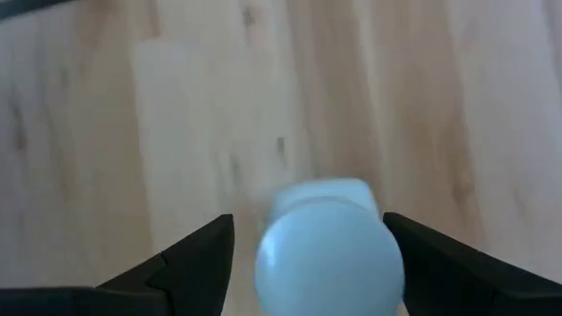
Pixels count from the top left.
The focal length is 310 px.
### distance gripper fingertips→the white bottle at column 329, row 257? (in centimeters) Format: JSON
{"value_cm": 3.2}

